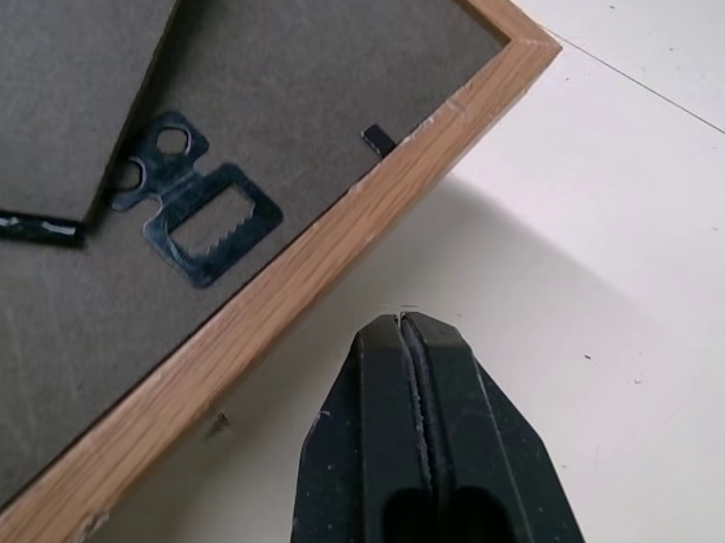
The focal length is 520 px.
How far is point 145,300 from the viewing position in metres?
0.09

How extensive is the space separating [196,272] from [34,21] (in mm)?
65

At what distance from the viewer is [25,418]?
81 millimetres

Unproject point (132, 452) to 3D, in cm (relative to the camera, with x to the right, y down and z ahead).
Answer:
(-3.7, 2.9, 8.0)

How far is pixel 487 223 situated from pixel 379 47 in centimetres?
7.9

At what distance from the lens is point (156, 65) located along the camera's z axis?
11.3 cm

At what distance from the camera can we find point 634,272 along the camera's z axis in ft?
0.61

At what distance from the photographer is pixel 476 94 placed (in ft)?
0.41

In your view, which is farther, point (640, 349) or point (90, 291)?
point (640, 349)

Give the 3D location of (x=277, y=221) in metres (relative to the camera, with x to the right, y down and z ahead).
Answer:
(-0.017, -0.010, 0.105)

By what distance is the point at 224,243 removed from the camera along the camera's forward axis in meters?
0.10

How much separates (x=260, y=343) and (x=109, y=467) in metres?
0.03

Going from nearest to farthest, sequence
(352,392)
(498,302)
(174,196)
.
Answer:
(352,392) < (174,196) < (498,302)

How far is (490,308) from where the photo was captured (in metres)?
0.17

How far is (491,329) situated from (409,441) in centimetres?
10.7

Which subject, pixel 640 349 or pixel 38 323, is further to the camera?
pixel 640 349

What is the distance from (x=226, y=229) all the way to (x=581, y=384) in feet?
0.40

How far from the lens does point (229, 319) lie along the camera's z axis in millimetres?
92

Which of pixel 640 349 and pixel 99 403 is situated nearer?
pixel 99 403

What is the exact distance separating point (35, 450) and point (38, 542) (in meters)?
0.01

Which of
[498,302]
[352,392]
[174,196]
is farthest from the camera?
[498,302]

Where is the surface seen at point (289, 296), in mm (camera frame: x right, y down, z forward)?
(-14, 5, 97)

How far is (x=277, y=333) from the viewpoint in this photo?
0.09 meters
